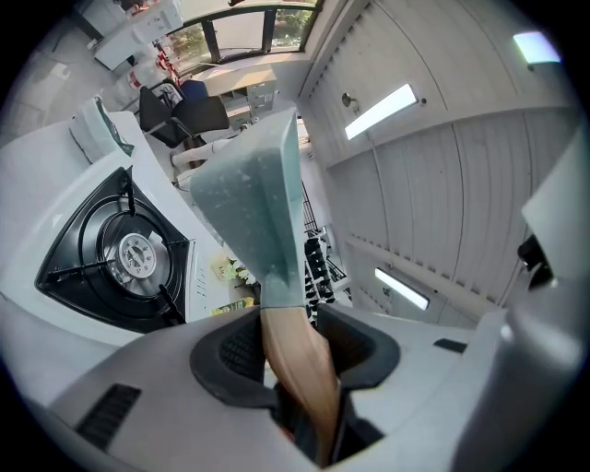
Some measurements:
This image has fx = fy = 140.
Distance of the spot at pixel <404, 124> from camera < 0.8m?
No

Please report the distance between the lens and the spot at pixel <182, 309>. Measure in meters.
0.191m

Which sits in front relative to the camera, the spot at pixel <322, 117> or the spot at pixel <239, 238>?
The spot at pixel <239, 238>

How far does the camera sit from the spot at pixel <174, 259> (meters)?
0.232m

